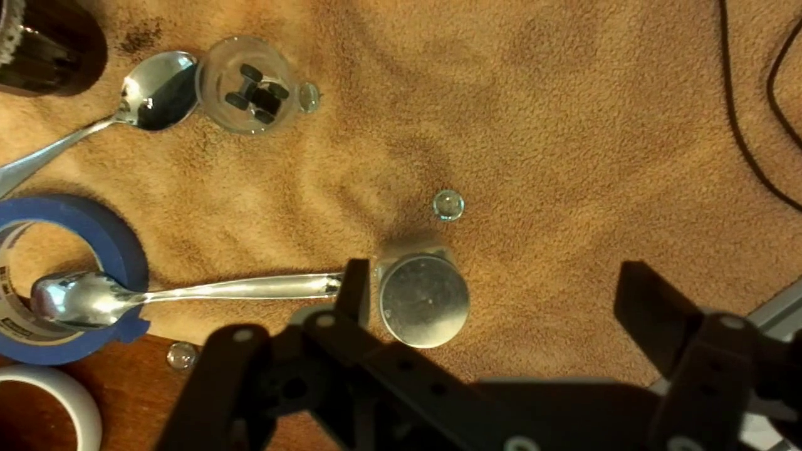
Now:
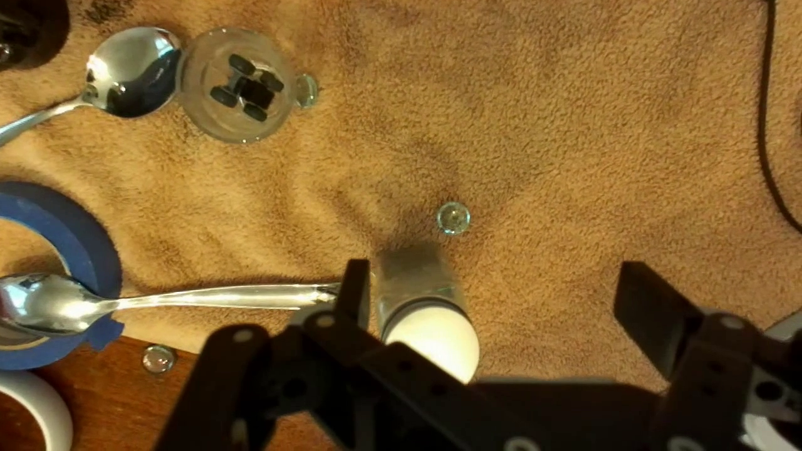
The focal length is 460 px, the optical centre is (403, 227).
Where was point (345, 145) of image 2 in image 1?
[345, 142]
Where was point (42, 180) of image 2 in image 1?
[81, 191]
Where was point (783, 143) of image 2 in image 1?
[754, 118]
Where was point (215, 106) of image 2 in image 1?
[230, 110]
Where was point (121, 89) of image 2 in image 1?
[150, 104]
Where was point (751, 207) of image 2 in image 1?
[733, 180]
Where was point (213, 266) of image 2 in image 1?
[230, 262]
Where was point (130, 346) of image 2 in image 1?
[155, 344]
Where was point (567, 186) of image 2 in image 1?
[553, 169]
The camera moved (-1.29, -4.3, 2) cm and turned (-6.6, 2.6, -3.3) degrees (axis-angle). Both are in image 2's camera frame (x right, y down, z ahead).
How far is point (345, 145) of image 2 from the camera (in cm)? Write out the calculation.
In image 1: (345, 142)
Lens distortion: small
With the camera's turn undone = (345, 142) rotated by (6.6, -2.6, 3.3) degrees = (328, 81)
Shift in y = 81 - 145 = -64 px
Pixels from centre = 81 - 227 = -146 px
Depth = (focal length * move down - pixels from centre * move ahead) / shift = (460 * (-4.3) - (-146) * 2) / (-64) = (-1978 - (-292)) / (-64) = -1686 / (-64) = 26.3 cm
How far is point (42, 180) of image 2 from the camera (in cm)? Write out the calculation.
In image 1: (81, 191)
Lens distortion: small
With the camera's turn undone = (81, 191) rotated by (6.6, -2.6, 3.3) degrees = (47, 115)
Shift in y = 115 - 180 = -65 px
Pixels from centre = 115 - 227 = -112 px
Depth = (focal length * move down - pixels from centre * move ahead) / shift = (460 * (-4.3) - (-112) * 2) / (-65) = (-1978 - (-224)) / (-65) = -1754 / (-65) = 27.0 cm
